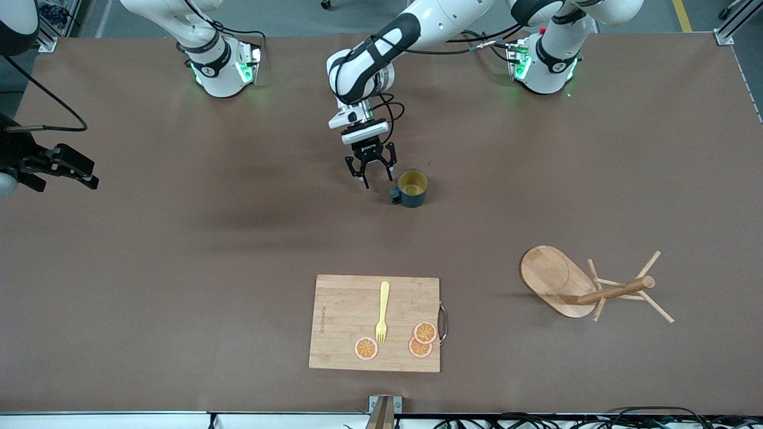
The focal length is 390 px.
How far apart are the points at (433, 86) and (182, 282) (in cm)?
96.2
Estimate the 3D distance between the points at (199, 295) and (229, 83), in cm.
66.8
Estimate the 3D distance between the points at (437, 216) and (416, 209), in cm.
6.4
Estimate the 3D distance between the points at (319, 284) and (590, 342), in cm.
71.6
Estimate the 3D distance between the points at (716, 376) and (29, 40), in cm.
147.0
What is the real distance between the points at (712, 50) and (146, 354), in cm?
198.3
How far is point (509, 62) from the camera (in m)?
1.32
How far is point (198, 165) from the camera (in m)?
1.21
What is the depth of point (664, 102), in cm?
125.7
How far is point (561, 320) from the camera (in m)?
1.02
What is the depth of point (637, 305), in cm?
102.8
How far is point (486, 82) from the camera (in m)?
1.30
